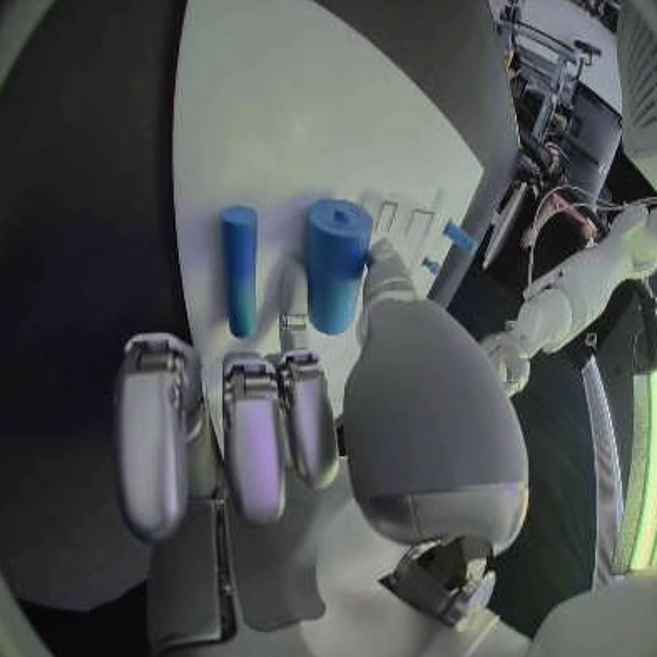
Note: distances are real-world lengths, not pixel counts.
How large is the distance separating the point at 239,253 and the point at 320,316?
0.204ft

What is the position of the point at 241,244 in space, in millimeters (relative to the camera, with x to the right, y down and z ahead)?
(-32, -25, 78)

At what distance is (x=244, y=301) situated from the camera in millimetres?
93

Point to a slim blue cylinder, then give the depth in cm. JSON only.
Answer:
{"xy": [239, 268], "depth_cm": 8.3}

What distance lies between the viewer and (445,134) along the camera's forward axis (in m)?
0.155

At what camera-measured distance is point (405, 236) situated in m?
0.168

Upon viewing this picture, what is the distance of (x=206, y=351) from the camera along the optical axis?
0.114 meters

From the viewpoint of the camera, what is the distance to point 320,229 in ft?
0.329

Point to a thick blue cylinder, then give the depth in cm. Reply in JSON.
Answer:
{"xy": [336, 264], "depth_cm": 10.9}

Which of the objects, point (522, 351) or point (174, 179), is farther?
point (522, 351)

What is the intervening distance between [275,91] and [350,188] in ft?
0.213

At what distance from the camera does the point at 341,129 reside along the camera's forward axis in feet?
0.319

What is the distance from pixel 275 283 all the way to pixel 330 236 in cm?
4.1

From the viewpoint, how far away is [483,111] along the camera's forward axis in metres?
0.179

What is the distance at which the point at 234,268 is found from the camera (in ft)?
0.273

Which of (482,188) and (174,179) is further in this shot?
(482,188)

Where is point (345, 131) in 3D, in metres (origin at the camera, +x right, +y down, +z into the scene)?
(0.008, -0.081, 0.099)

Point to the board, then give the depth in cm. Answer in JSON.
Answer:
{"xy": [303, 114], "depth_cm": 8.1}

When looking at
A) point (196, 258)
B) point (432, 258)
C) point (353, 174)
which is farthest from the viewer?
point (432, 258)
